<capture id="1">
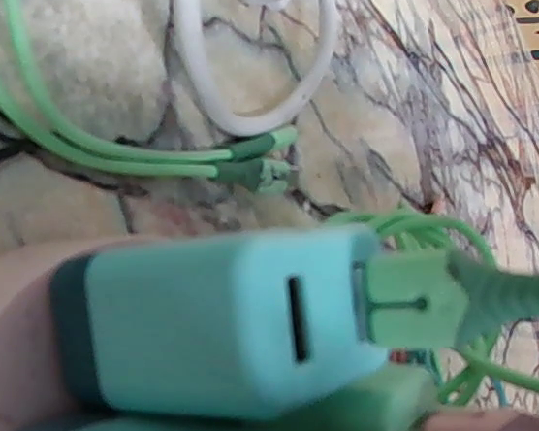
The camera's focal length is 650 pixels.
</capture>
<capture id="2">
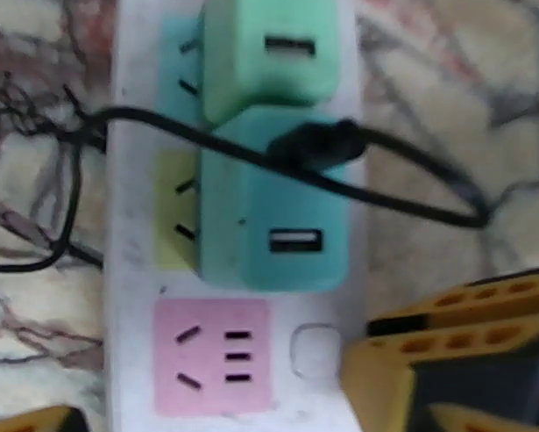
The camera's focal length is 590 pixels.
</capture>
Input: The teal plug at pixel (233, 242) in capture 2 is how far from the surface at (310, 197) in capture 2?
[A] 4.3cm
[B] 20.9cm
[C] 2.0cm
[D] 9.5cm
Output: [C] 2.0cm
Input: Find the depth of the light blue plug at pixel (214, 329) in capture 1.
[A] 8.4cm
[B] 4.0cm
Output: [A] 8.4cm
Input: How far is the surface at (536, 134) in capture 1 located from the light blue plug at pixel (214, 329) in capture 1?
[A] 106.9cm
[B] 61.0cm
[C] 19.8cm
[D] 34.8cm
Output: [B] 61.0cm
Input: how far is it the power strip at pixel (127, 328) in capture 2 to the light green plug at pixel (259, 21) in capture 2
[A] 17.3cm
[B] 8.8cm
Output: [B] 8.8cm
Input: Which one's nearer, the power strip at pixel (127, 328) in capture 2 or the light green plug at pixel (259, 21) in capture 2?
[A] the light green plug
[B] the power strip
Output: [A] the light green plug
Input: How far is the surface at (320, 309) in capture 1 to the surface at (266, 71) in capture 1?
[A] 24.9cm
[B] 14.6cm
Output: [B] 14.6cm
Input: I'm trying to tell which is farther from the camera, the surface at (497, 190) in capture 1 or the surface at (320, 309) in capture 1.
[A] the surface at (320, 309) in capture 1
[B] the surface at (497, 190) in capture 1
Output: [B] the surface at (497, 190) in capture 1
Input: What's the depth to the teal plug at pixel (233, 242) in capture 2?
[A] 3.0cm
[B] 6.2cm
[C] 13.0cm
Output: [C] 13.0cm
